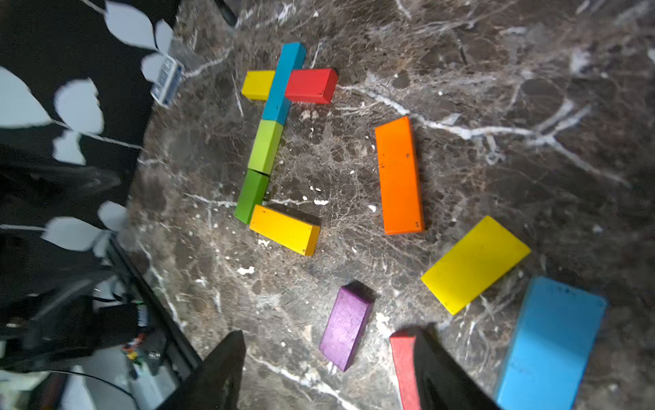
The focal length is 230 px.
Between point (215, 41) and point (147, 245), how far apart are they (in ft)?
1.282

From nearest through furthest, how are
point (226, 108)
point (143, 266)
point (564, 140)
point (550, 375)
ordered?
point (550, 375) < point (564, 140) < point (226, 108) < point (143, 266)

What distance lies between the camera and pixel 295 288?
0.246m

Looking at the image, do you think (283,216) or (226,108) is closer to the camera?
(283,216)

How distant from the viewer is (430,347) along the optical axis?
0.246 feet

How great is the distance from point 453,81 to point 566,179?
102mm

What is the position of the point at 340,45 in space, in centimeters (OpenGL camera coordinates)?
(1.8, 17.2, -25.7)

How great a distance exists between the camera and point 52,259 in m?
0.533

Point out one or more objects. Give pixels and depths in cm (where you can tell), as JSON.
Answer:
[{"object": "red block", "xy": [404, 369]}, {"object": "purple block", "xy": [345, 326], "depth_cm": 19.5}]

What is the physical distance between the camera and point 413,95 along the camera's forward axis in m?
0.203

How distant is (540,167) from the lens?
150 mm

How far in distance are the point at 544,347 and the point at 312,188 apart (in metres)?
0.207

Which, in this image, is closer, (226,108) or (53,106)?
(226,108)

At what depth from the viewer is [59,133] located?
488mm

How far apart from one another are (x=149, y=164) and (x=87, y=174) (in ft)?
1.268

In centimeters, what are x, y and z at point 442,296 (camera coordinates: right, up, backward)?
(8.2, -5.5, -15.8)

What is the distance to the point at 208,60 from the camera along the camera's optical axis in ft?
1.388

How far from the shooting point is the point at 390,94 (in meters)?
0.215
